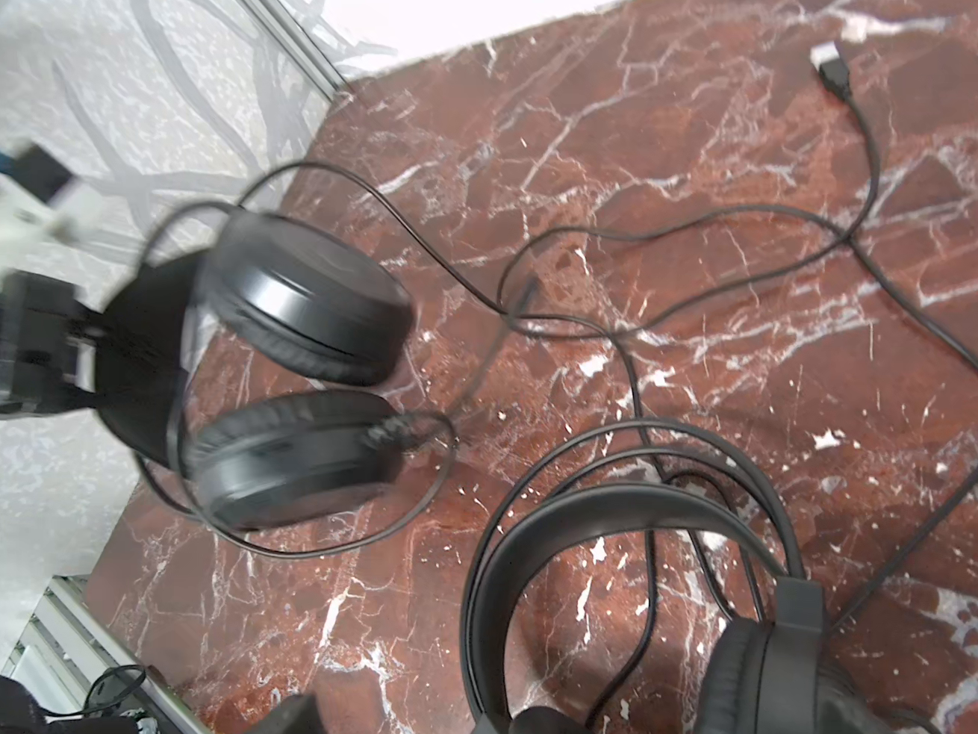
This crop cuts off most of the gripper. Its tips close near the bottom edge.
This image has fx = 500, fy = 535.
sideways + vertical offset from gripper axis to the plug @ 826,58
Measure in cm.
Pointing the fingers straight at the plug @ 826,58 calls for a shift of 19.4 centimeters to the right and 14.8 centimeters up.
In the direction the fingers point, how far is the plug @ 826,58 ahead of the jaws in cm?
Projected onto the approach axis, the distance from the fingertips to the plug @ 826,58 comes to 36.9 centimeters.
